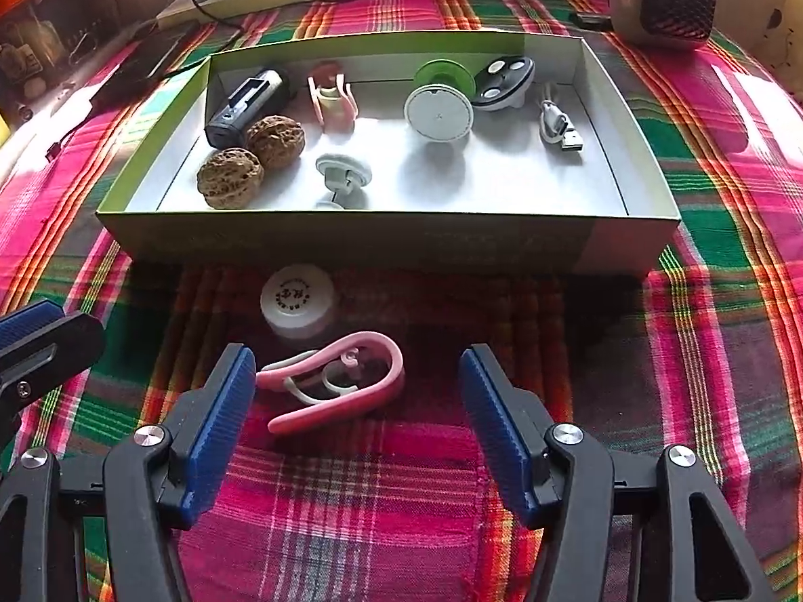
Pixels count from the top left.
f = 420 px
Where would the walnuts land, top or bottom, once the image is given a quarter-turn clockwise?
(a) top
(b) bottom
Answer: a
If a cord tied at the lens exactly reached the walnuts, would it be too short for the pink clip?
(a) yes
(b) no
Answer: b
